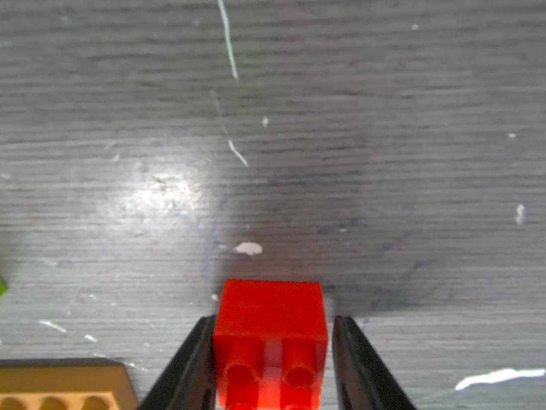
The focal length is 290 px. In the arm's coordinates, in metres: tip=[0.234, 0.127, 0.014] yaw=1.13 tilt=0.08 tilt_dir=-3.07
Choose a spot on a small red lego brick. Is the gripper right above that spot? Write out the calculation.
Small red lego brick: at (269, 333)
Spot straight below the gripper: (288, 330)
Error right in the picture ≈ -0.005 m
Error up in the picture ≈ 0.013 m
Picture right, in the arm's axes = (cos(yaw), sin(yaw)) = (cos(1.13), sin(1.13)) = (0.427, 0.904)
Picture up, in the arm's axes = (-sin(yaw), cos(yaw)) = (-0.904, 0.427)
Move = error right * picture right + error up * picture up = -0.005 * (0.427, 0.904) + 0.013 * (-0.904, 0.427) = (-0.014, 0.001) m
Target = tip + move = (0.234, 0.127) + (-0.014, 0.001) = (0.220, 0.128) m
Distance to move = sqrt((-0.014)^2 + 0.001^2) = 0.014 m
Lined up (within 0.02 m)? 0.014 < 0.02, so yes
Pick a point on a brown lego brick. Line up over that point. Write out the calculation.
Brown lego brick: at (30, 394)
Spot straight below the gripper: (288, 330)
Error right in the picture ≈ -0.093 m
Error up in the picture ≈ -0.030 m
Picture right, in the arm's axes = (cos(yaw), sin(yaw)) = (cos(1.13), sin(1.13)) = (0.427, 0.904)
Picture up, in the arm's axes = (-sin(yaw), cos(yaw)) = (-0.904, 0.427)
Move = error right * picture right + error up * picture up = -0.093 * (0.427, 0.904) + (-0.030) * (-0.904, 0.427) = (-0.013, -0.097) m
Target = tip + move = (0.234, 0.127) + (-0.013, -0.097) = (0.221, 0.030) m
Distance to move = sqrt((-0.013)^2 + (-0.097)^2) = 0.098 m
Lined up to begin with (within 0.02 m)? 0.098 >= 0.02, so no
